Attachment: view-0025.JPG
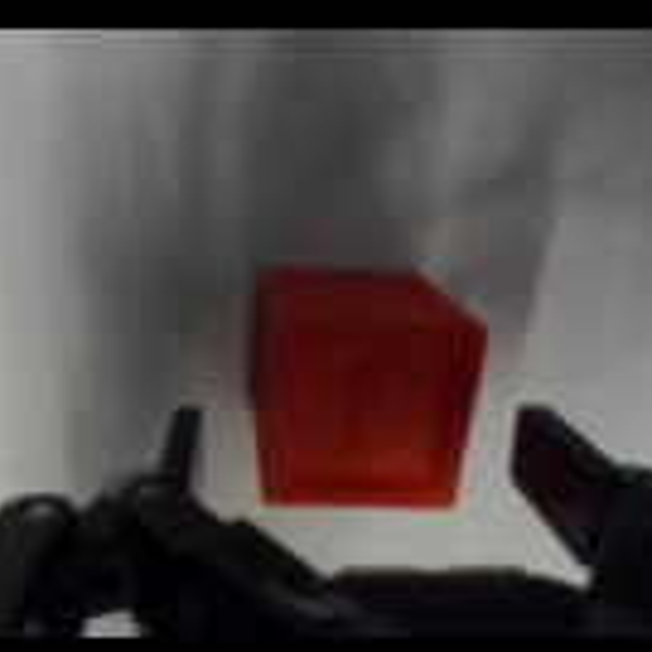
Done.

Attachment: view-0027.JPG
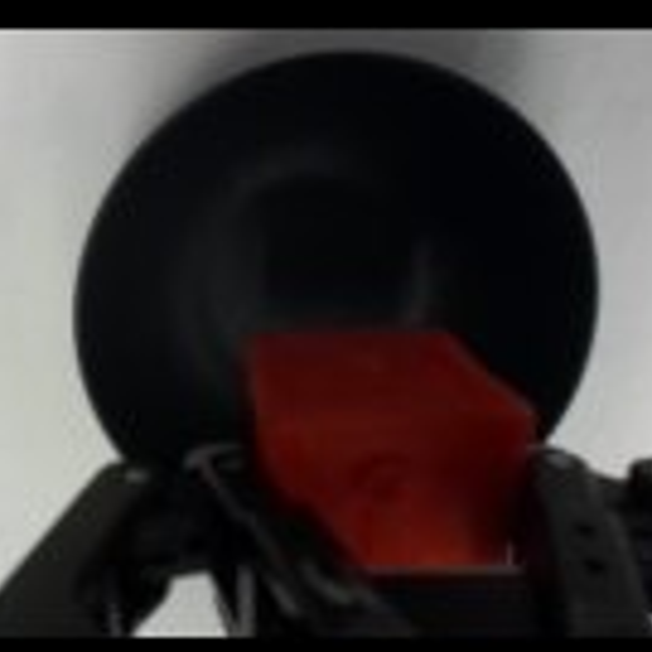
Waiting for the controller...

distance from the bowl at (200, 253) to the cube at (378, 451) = 14.8 centimeters
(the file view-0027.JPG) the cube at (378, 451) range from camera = 11.2 centimeters
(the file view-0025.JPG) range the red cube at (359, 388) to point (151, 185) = 8.9 centimeters
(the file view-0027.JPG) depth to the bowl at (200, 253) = 23.6 centimeters
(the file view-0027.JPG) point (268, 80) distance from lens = 17.5 centimeters
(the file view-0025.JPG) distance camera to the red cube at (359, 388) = 15.0 centimeters
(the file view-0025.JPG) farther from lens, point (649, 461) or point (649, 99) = point (649, 461)
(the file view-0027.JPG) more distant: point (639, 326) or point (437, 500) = point (639, 326)
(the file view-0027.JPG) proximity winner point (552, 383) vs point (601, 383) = point (552, 383)
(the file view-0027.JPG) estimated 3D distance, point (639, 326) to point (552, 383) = 8.8 centimeters
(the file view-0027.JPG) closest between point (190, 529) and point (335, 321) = point (190, 529)
